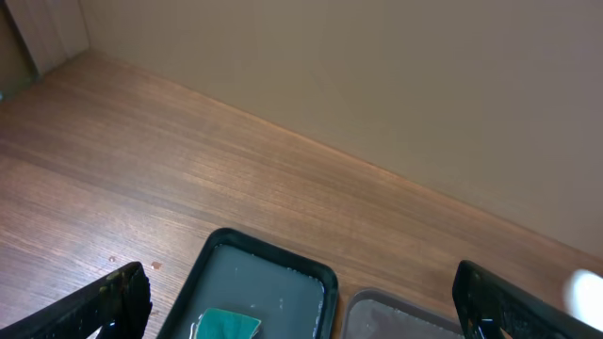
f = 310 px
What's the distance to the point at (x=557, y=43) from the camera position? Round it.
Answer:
It's about 40cm away.
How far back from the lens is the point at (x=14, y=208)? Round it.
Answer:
40cm, roughly.
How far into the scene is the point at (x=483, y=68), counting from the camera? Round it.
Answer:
Looks like 44cm.
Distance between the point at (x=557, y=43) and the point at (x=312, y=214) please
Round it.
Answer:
Close to 42cm.
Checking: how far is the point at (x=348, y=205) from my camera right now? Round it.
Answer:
About 55cm.
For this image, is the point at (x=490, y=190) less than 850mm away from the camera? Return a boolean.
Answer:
True
